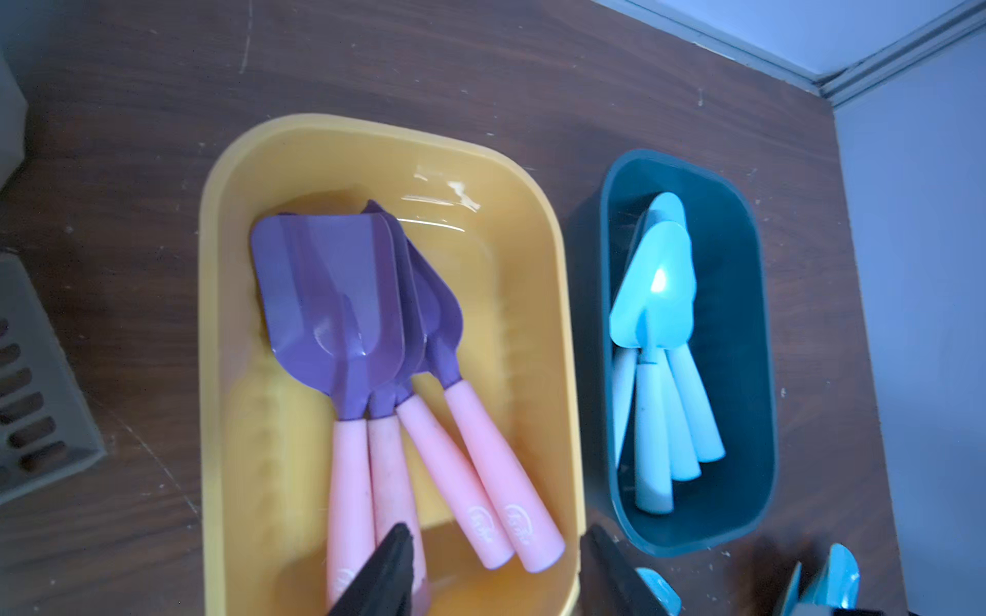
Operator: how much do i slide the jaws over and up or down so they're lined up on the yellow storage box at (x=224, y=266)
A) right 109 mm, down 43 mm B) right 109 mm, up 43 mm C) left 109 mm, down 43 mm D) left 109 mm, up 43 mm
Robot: D)
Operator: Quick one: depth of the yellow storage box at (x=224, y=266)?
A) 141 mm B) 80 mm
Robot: A)
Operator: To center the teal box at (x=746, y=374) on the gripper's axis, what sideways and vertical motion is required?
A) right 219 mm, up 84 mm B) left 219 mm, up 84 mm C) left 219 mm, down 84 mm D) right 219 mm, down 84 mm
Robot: D)
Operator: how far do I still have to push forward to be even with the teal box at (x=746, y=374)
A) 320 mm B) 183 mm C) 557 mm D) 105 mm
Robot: B)
